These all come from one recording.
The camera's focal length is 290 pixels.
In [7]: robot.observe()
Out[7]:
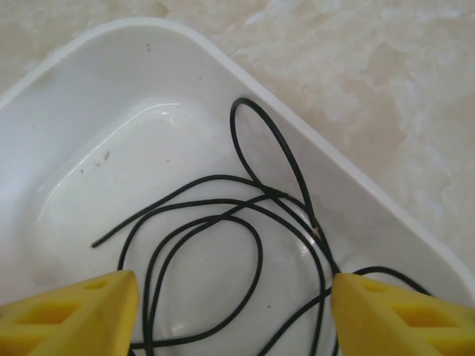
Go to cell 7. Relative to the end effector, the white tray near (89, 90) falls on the left.
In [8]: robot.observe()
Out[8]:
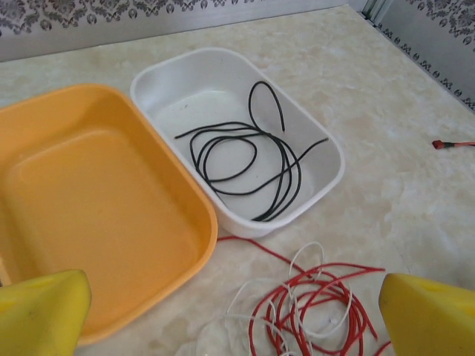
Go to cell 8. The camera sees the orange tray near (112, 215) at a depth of 31.0 centimeters.
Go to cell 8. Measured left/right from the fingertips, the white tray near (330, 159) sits 10.9 centimeters to the right.
